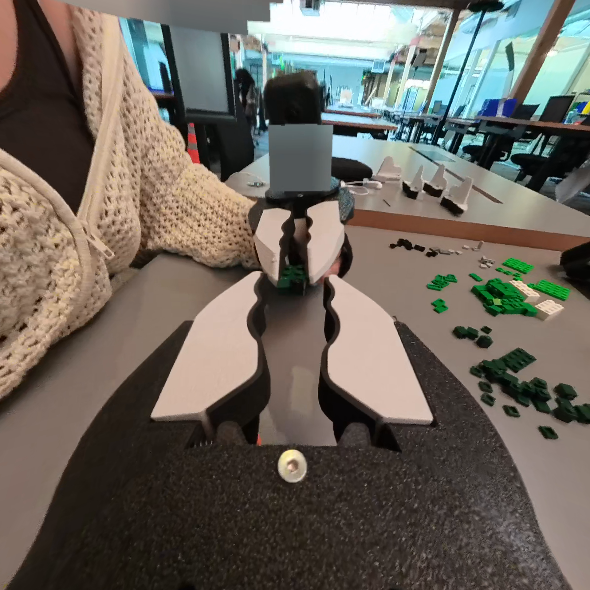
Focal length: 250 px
Is it the case that pixel (483, 32) lies farther from the camera than pixel (552, 439)? -> yep
Please compute the straight-line distance between pixel (116, 431) and pixel (552, 439). Measure in cm. Reply in plain English. -> That's roughly 26.5 centimetres.
What is the direct line distance between pixel (549, 368) and pixel (483, 32), in cm? Reply in plain English. -> Best guess: 764.6 centimetres.
In the actual world, pixel (552, 11) is how far from pixel (84, 159), in cm? Reply in plain English. -> Looks like 565.1 centimetres.
Distance of pixel (397, 174) from the lens, in cm? Reply in plain English. -> It's roughly 60.0 centimetres from the lens.
Compare the depth of pixel (552, 11) and pixel (116, 431); which is closer to the camera? Reply in plain English. -> That would be pixel (116, 431).
What's the z-distance of pixel (84, 159) from the camera, in cm? Reply in plain English. -> I'd say 21.0 centimetres.
